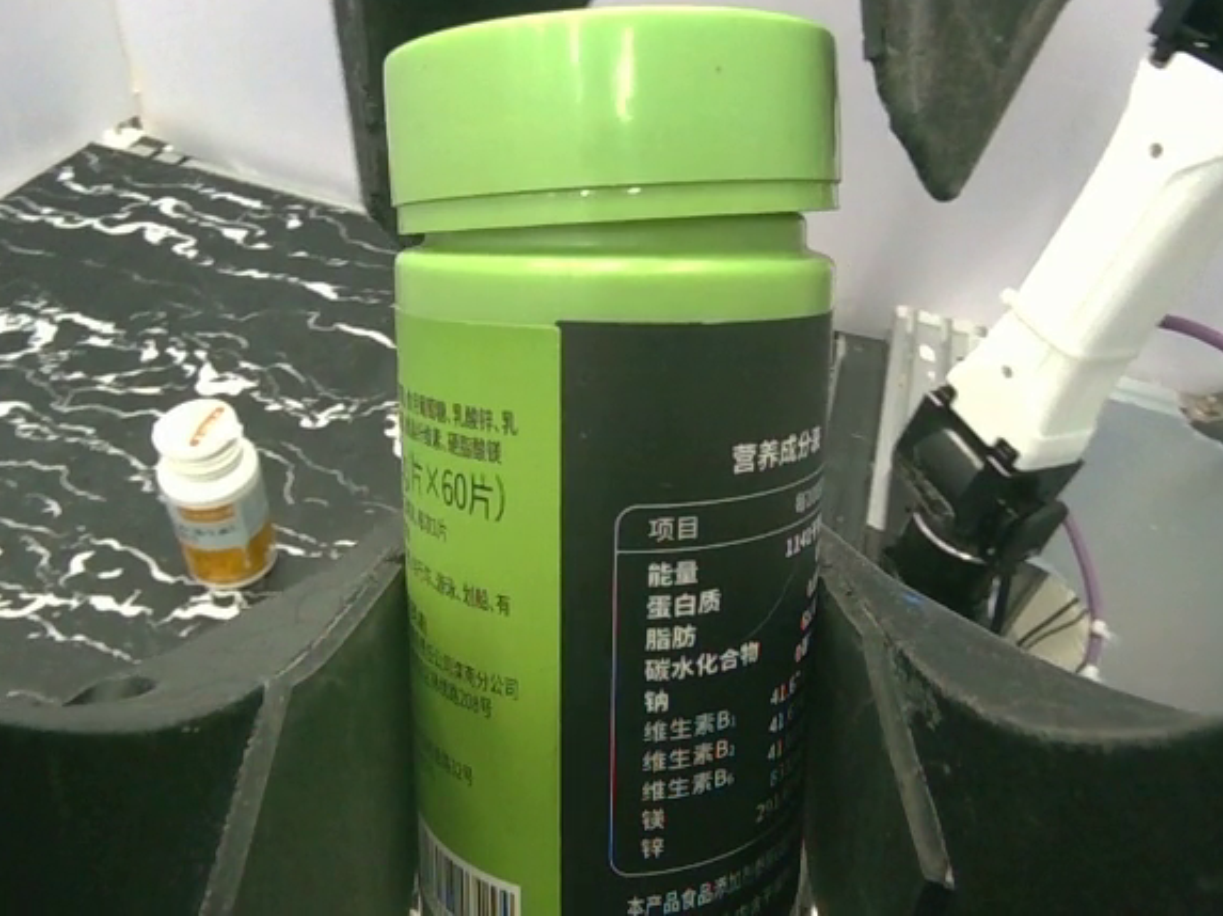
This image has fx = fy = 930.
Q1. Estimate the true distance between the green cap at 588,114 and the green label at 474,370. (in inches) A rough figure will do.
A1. 1

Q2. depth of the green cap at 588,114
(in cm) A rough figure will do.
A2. 8

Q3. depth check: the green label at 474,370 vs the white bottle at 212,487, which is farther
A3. white bottle

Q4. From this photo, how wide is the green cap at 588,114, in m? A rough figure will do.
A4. 0.02

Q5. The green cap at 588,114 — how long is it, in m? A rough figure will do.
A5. 0.05

